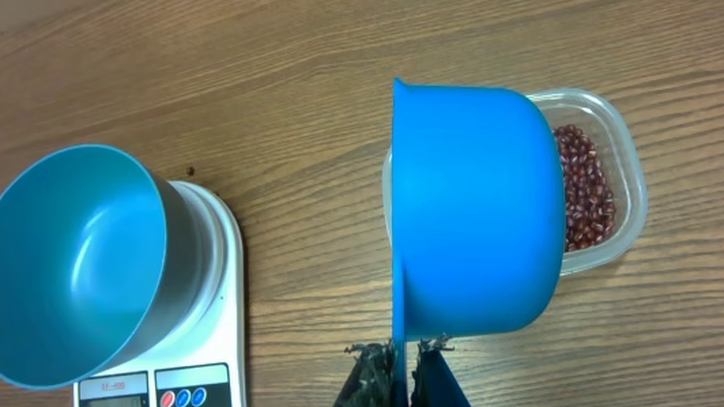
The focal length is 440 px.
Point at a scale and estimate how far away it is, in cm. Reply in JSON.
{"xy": [162, 404], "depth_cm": 34.7}
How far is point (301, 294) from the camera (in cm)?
36.4
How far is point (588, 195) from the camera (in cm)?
29.4
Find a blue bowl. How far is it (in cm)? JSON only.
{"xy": [93, 238], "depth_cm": 36.9}
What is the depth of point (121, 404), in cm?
35.5
